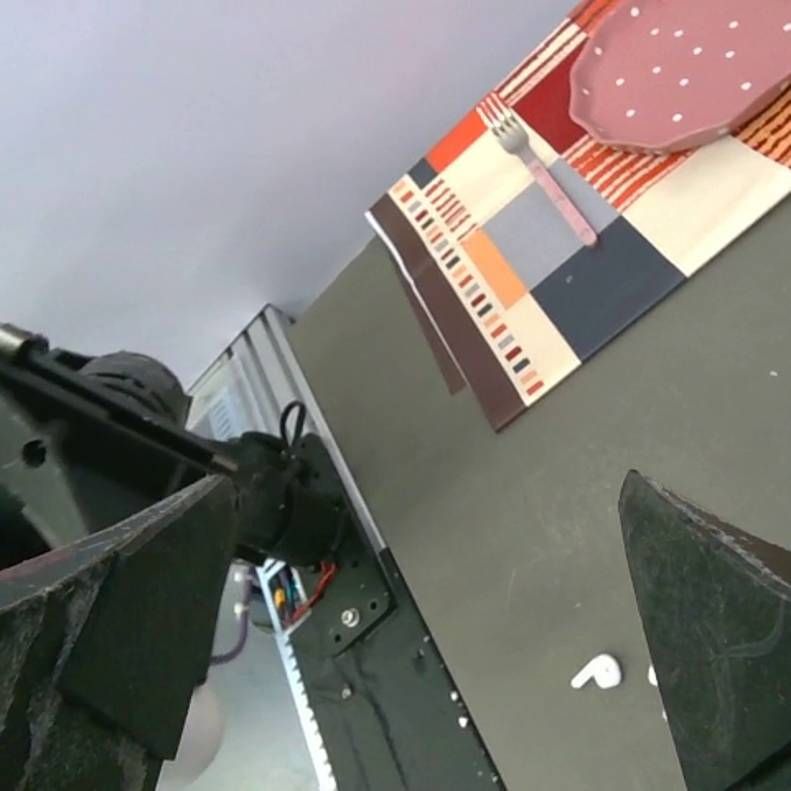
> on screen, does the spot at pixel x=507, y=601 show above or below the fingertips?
below
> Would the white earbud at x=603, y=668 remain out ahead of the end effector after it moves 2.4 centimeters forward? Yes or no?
yes
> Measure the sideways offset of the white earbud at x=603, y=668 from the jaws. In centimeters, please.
right: 9.5 centimeters
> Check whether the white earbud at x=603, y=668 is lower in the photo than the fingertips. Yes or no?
yes
